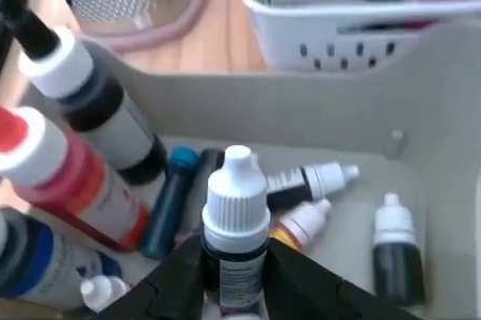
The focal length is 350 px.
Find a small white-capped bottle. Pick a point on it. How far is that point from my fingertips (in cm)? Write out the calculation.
Where the fingertips would meet: pixel (234, 255), depth ≈ 11.0 cm
Small white-capped bottle: pixel (307, 182), depth ≈ 17.2 cm
Forward = object depth - fingertip depth = 17.2 - 11.0 = 6.2 cm
Right of the fingertips ≈ 4.2 cm
Down from the fingertips ≈ -2.5 cm
Total distance = sqrt(forward^2 + right^2 + down^2) = sqrt(6.2^2 + 4.2^2 + (-2.5)^2) = 7.9 cm
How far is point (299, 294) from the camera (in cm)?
7.3
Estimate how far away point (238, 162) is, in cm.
8.1
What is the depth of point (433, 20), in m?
0.117
